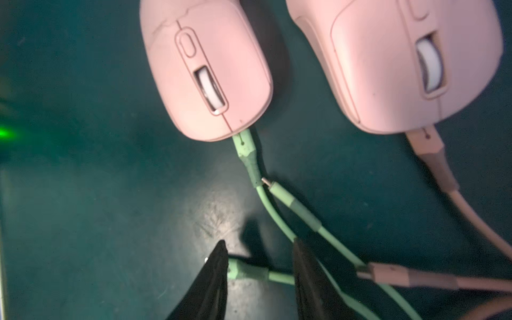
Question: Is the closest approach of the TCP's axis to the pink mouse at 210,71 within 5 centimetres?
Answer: No

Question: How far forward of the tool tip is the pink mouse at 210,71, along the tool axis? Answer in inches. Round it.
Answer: Roughly 1 inch ahead of the tips.

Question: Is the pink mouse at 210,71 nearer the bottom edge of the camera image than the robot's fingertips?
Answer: No.

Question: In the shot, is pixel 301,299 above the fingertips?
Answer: No.

